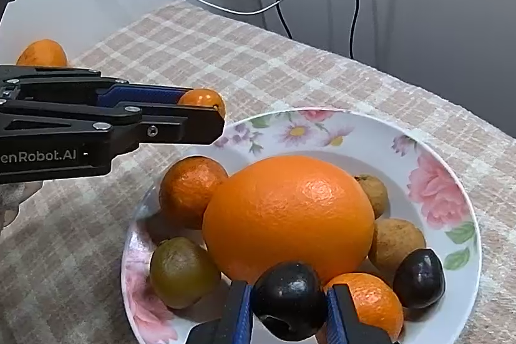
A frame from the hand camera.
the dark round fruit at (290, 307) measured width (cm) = 2.1
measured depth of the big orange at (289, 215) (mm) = 150
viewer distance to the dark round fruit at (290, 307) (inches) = 4.3
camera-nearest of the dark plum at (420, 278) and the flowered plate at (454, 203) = dark plum
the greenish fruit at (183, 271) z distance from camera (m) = 0.165
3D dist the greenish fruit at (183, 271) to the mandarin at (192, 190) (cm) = 4.0
